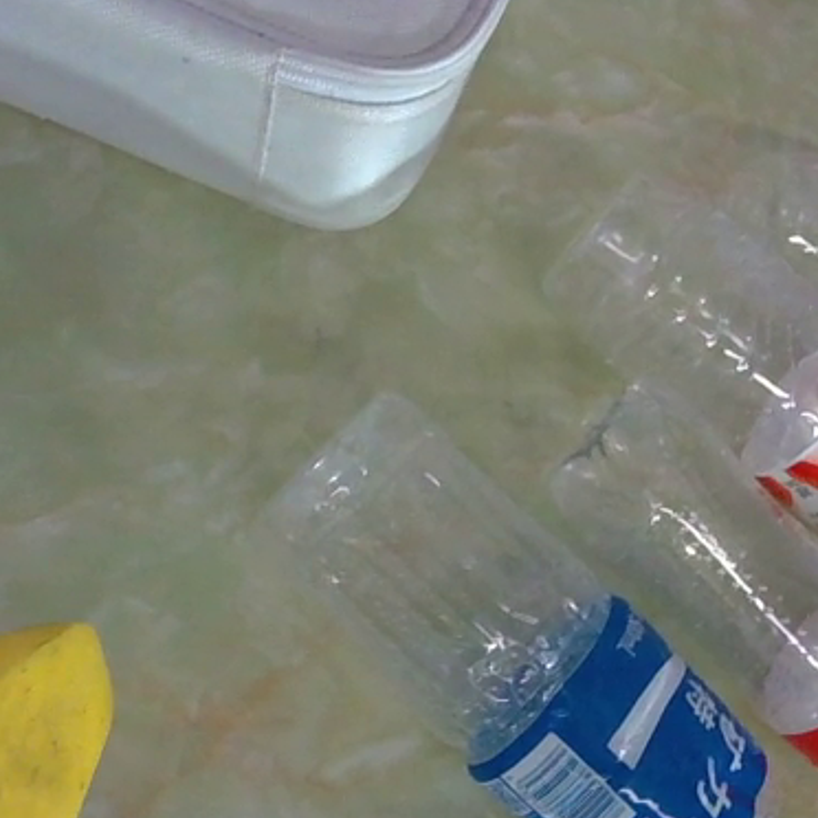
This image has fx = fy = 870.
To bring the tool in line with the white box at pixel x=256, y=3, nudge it left.
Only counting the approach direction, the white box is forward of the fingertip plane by one hundred eighty-three millimetres.
